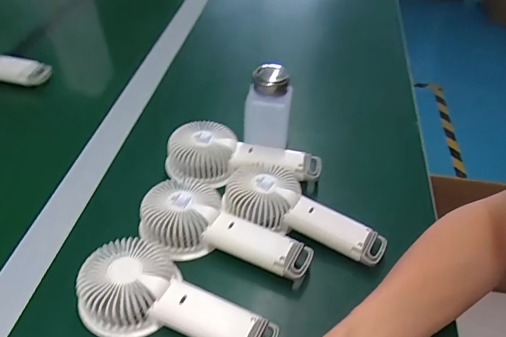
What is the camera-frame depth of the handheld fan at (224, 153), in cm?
47.7
